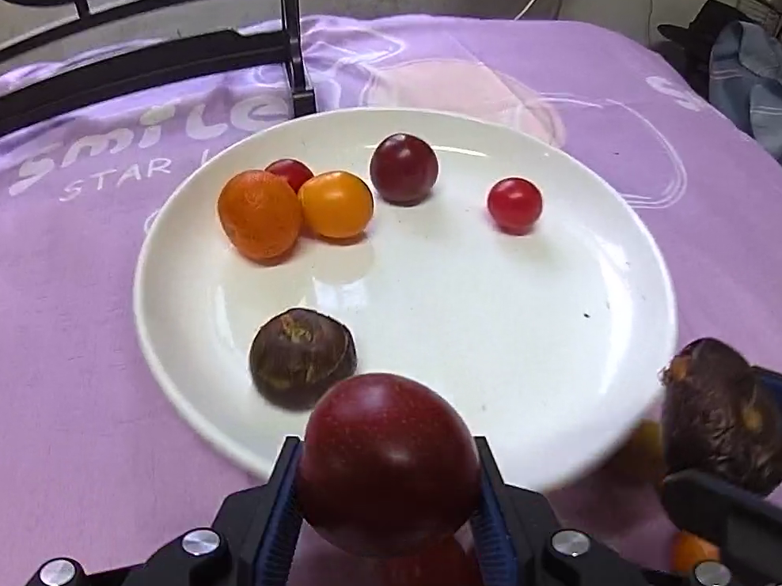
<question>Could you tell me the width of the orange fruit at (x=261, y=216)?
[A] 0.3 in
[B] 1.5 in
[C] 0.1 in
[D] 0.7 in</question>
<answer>[B] 1.5 in</answer>
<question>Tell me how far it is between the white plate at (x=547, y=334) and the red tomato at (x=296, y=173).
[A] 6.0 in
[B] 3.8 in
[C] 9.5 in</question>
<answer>[A] 6.0 in</answer>
